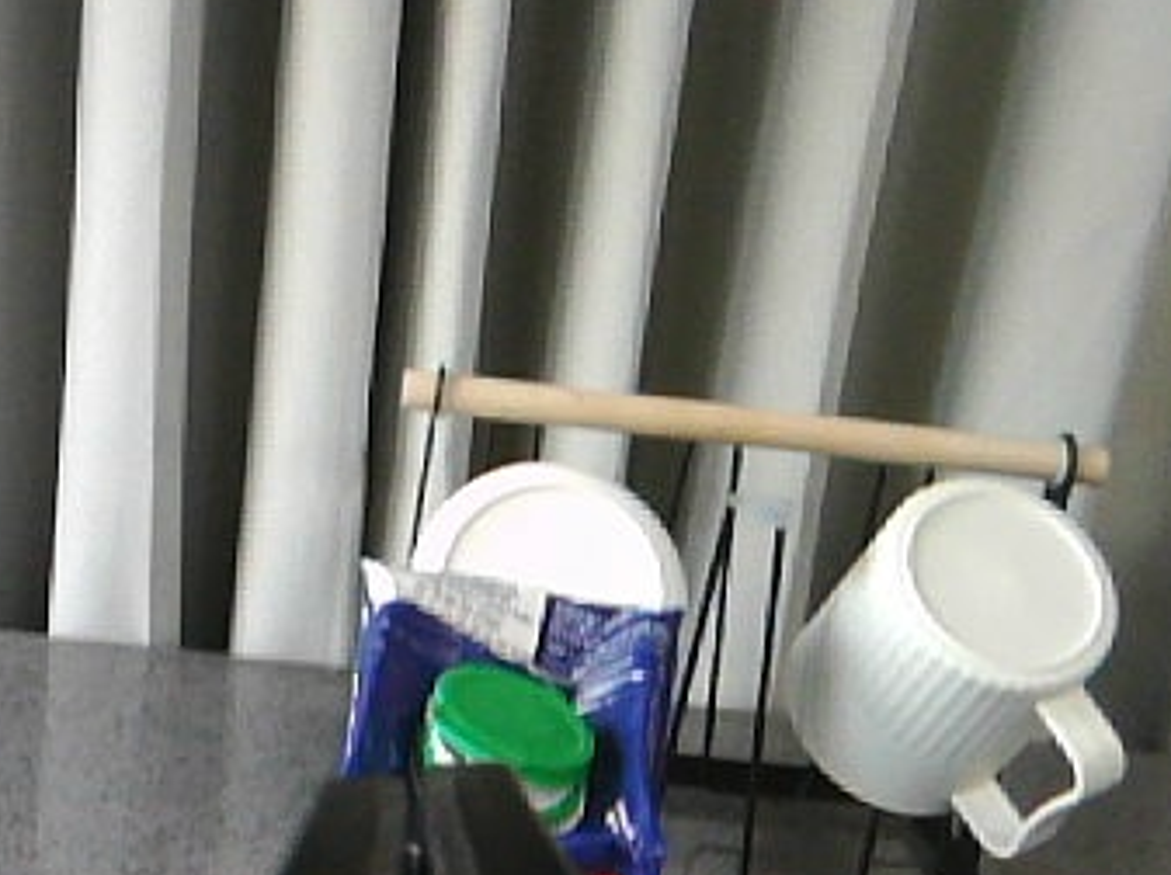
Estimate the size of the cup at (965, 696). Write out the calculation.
True size ~ 11.6 cm
Edges: (880, 808), (1088, 538)
Size in the image = sqrt((1088 - 880)**2 + (808 - 538)**2) = 341 px
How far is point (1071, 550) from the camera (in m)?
0.543
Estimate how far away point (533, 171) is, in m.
0.714
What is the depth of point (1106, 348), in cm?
72.0
